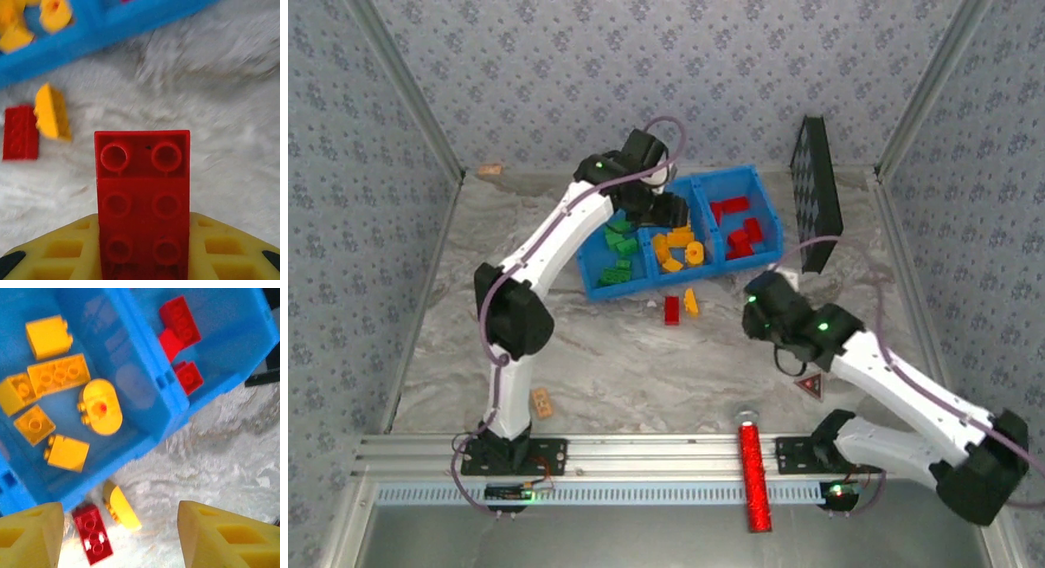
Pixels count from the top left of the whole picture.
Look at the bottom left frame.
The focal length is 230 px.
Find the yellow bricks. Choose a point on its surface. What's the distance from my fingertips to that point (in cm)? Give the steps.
Where the fingertips would meet: at (119, 514), depth ≈ 9.3 cm
Yellow bricks: at (58, 374), depth ≈ 25.8 cm
Forward = object depth - fingertip depth = 25.8 - 9.3 = 16.5 cm
Right of the fingertips ≈ -6.7 cm
Down from the fingertips ≈ -9.6 cm
Straight-line distance = √(forward² + right² + down²) = √(16.5² + (-6.7)² + (-9.6)²) = 20.2 cm
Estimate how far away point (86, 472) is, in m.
0.256
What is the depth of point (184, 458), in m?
0.341
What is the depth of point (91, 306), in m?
0.216
